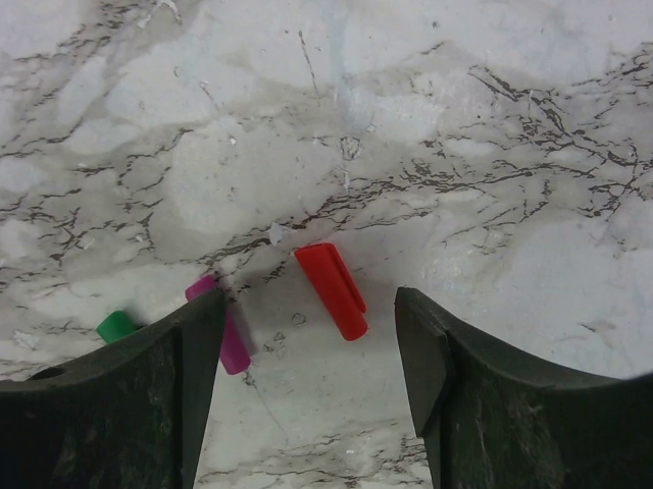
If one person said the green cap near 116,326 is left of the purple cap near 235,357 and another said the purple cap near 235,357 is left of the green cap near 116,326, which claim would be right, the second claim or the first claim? The first claim.
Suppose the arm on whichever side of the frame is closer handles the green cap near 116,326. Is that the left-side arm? Yes.
